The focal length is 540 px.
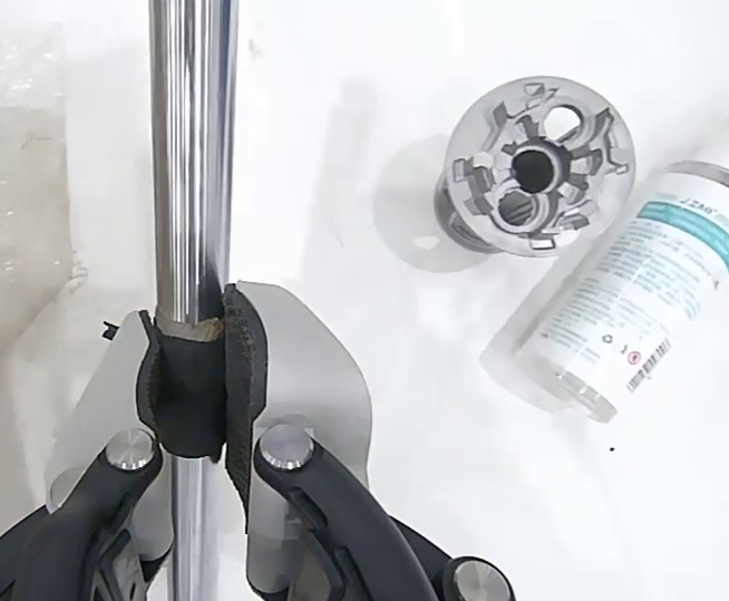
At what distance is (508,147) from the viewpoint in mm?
181

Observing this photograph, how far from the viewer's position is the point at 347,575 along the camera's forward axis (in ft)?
0.236

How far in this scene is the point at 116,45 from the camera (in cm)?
23.1

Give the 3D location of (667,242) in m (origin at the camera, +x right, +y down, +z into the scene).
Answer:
(0.103, -0.020, 0.205)

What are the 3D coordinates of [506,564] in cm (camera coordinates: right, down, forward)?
(5.7, 11.2, 23.7)

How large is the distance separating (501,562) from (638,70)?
0.215m

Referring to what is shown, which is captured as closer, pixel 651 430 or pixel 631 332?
pixel 631 332

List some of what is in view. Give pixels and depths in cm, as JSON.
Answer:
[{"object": "grey metal spool", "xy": [537, 173], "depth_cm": 18.1}, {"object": "shiny steel rod", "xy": [188, 66], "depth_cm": 9.9}, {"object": "white bottle", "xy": [639, 271], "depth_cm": 20.6}]

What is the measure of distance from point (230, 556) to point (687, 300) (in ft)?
0.673

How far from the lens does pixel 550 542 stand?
0.780ft

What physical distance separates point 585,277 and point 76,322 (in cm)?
21.8

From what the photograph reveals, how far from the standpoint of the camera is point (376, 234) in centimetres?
23.7

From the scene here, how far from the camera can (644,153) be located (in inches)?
9.59

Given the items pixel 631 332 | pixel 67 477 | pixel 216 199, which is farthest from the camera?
pixel 631 332

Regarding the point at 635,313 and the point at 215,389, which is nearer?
the point at 215,389

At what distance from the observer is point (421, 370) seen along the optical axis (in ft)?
0.776

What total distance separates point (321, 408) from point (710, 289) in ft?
0.554

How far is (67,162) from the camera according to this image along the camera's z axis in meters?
0.229
